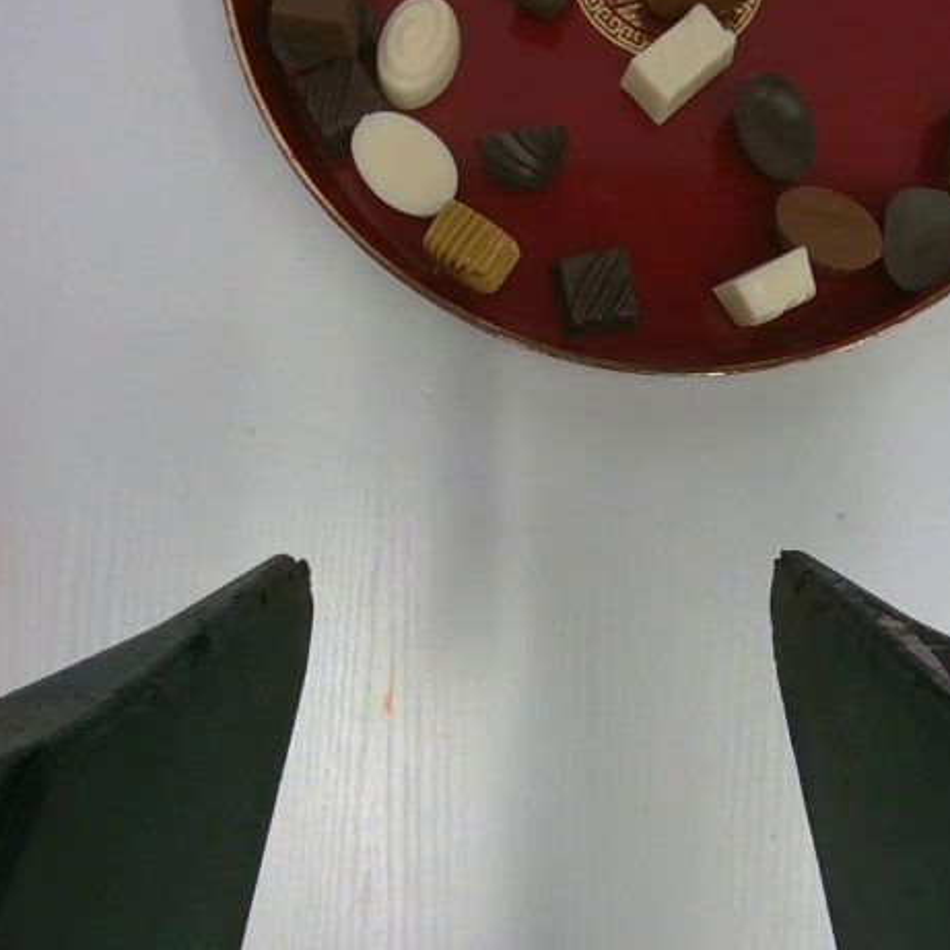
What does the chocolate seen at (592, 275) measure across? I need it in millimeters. 25 millimetres
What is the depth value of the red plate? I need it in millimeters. 314 millimetres
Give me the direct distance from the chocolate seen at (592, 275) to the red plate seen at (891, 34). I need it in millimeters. 143 millimetres
